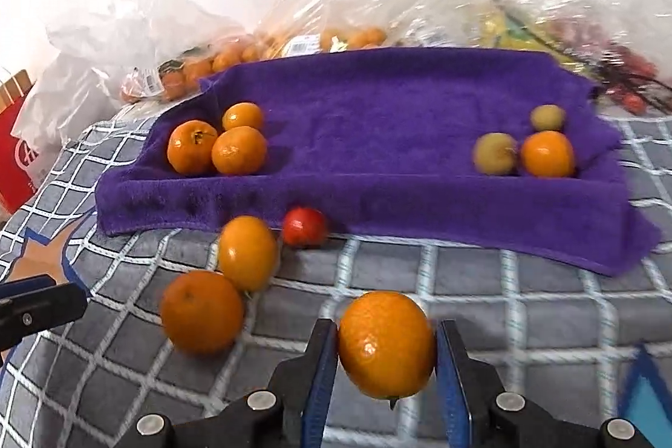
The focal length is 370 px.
[request] Seen from the camera, does the purple towel @ (391,115) appear closer or farther than the small orange @ (547,153)?
[reply] farther
[request] which direction in depth does the purple towel @ (391,115) travel to get to the small red fruit @ (305,226): farther from the camera or closer to it?
[reply] closer
[request] Do you think the small red fruit @ (305,226) is narrow enough for the gripper fingers if they open to 2 inches? True or false?
[reply] true
[request] To bring the small red fruit @ (305,226) to the small orange @ (547,153), is the motion to the right or to the left in the image?
[reply] right
[request] Horizontal position check: is the purple towel @ (391,115) right or left of the small orange @ (547,153) in the image?
[reply] left
[request] In image coordinates, must the small red fruit @ (305,226) move up or down to reach the purple towel @ (391,115)?
[reply] up
[request] Which way in the image, up or down, should the robot move the small red fruit @ (305,226) to put it at the small orange @ (547,153)?
[reply] up
